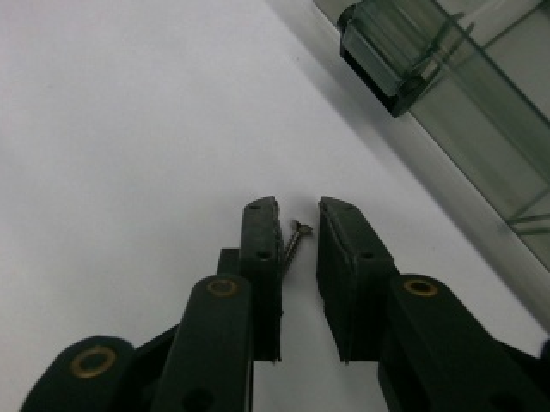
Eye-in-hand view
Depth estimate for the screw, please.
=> 111mm
